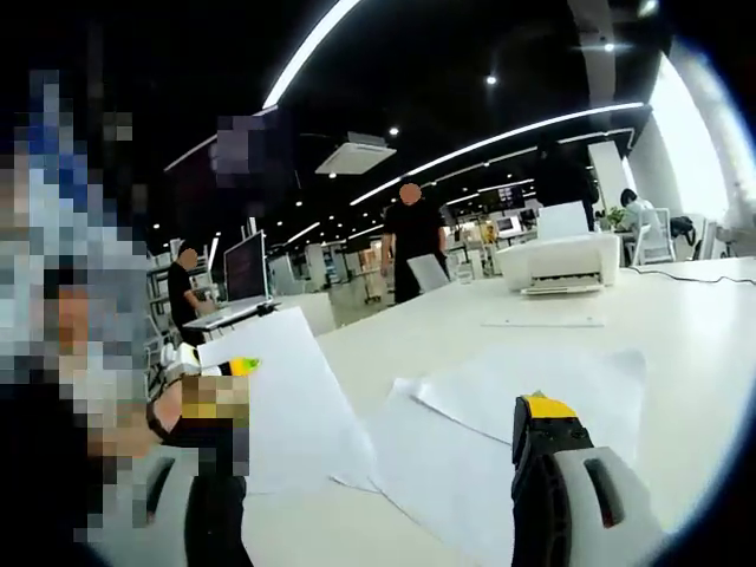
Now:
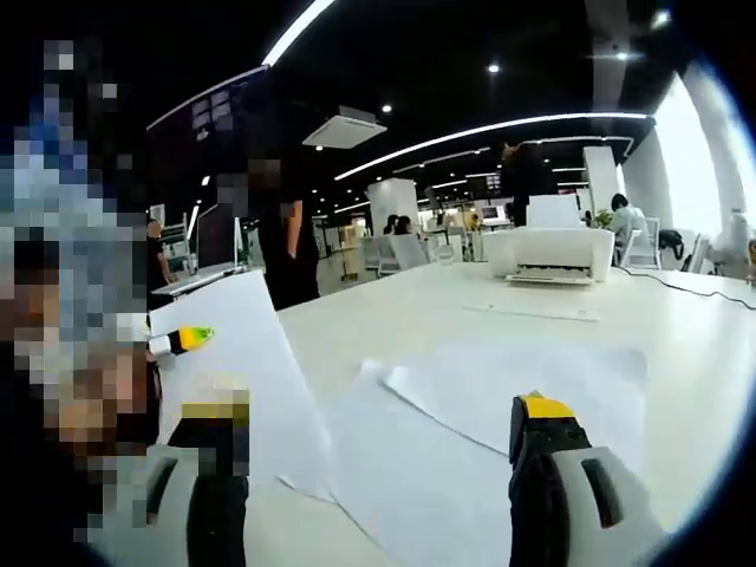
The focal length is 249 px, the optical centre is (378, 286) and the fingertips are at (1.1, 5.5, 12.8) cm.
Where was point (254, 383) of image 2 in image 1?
[302, 402]
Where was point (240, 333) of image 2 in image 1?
[285, 361]
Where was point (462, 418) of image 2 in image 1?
[483, 421]
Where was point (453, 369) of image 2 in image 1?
[474, 381]
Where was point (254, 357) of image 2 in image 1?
[300, 380]
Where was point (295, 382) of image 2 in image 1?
[338, 400]
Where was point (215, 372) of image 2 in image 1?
[265, 397]
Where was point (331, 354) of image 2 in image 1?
[367, 375]
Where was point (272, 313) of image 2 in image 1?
[312, 341]
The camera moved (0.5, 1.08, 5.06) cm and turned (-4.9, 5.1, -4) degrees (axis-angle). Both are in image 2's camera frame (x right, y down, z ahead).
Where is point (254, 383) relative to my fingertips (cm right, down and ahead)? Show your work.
Match in image 1: (302, 402)
Lens distortion: too large to triangulate
Estimated depth ≈ 25.5 cm
Right of the camera ≈ -14.9 cm
Down from the camera ≈ 11.6 cm
From the fingertips = (right, down, depth) - fingertips = (-14.9, 11.6, 25.5) - (1.1, 5.5, 12.8) = (-16.0, 6.1, 12.7) cm
Between the fingers? no
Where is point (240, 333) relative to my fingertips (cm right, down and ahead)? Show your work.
Match in image 1: (285, 361)
Lens distortion: too large to triangulate
Estimated depth ≈ 28.6 cm
Right of the camera ≈ -18.1 cm
Down from the camera ≈ 6.2 cm
From the fingertips = (right, down, depth) - fingertips = (-18.1, 6.2, 28.6) - (1.1, 5.5, 12.8) = (-19.2, 0.7, 15.8) cm
Between the fingers? no
